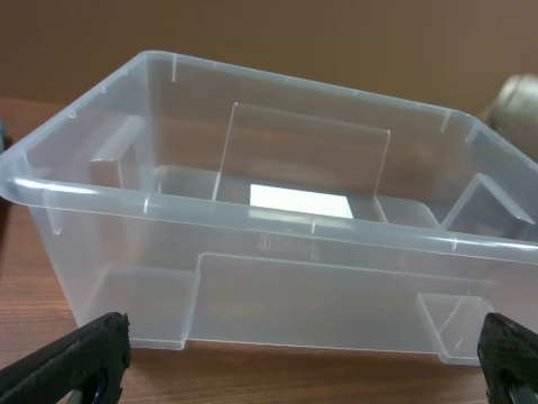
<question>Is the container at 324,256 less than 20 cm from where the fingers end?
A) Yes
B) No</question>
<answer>A</answer>
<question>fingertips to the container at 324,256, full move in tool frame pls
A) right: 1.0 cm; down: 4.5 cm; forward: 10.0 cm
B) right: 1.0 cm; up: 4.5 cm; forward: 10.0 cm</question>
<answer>A</answer>
